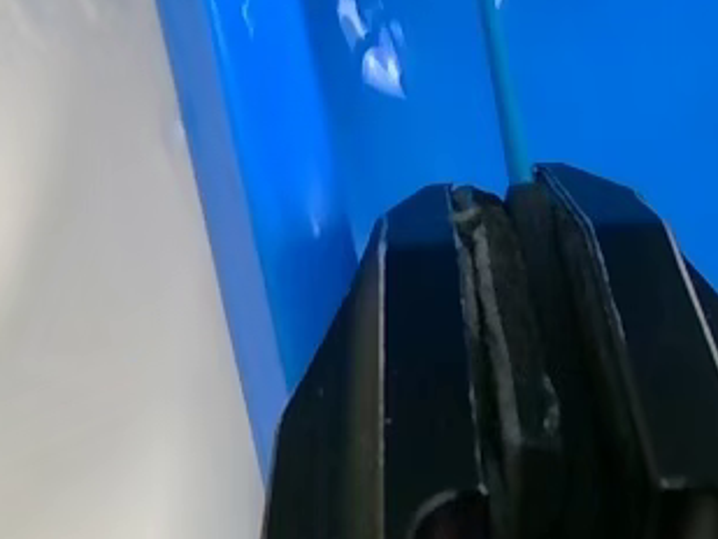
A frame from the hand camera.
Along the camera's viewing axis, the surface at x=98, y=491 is 15.0 cm out.
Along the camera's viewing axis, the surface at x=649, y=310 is 6.4 cm out.
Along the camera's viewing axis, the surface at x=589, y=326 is 6.6 cm out.
